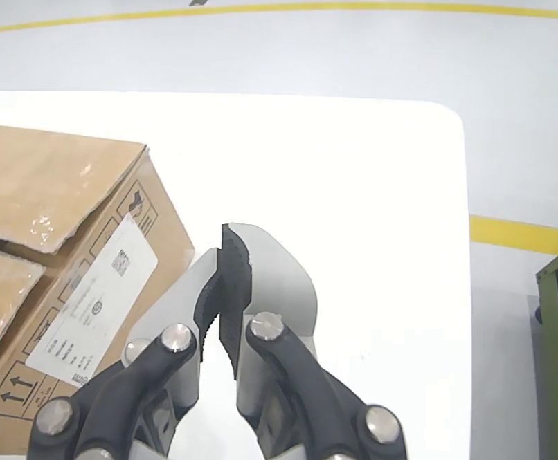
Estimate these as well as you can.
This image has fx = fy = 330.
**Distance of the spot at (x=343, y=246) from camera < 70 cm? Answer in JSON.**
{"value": true}

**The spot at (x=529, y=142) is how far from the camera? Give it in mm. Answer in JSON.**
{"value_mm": 1321}

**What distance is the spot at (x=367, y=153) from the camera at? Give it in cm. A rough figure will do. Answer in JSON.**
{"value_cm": 46}

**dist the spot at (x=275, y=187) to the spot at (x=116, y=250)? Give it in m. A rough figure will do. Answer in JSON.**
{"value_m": 0.24}

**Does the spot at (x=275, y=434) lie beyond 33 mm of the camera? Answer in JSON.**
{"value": true}

